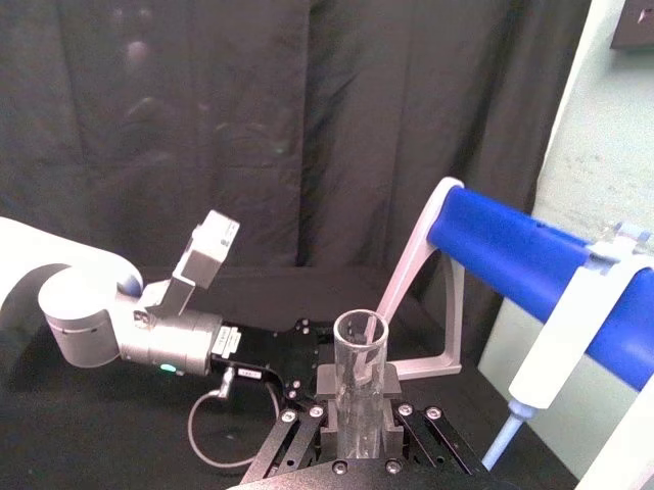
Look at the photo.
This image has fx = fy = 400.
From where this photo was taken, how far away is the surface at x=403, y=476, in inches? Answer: 3.8 in.
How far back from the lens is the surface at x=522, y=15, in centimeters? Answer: 71.6 cm.
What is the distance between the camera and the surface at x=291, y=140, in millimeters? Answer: 733 mm.
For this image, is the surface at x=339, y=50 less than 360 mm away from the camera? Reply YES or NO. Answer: NO.
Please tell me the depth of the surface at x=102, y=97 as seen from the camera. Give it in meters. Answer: 0.653 m.
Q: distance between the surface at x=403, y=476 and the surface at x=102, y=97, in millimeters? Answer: 739 mm.
